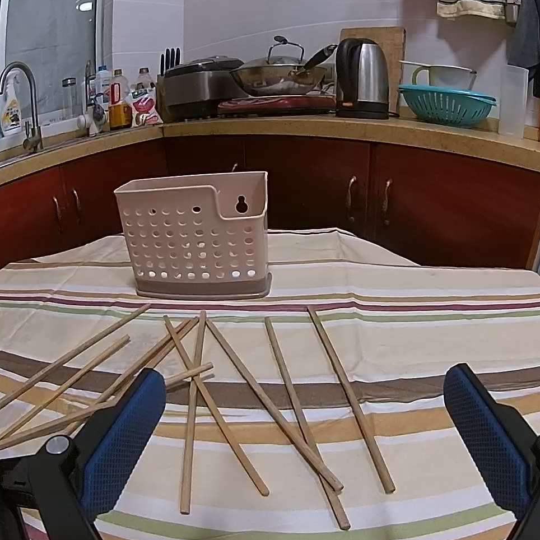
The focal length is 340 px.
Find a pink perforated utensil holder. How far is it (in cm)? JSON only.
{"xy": [194, 237], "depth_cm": 38.6}
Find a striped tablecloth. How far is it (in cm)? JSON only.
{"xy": [469, 324], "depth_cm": 37.1}
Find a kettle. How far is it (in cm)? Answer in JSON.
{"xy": [362, 78], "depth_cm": 76.8}
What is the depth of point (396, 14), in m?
0.948
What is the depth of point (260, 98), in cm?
95.0
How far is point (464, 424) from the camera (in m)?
0.093
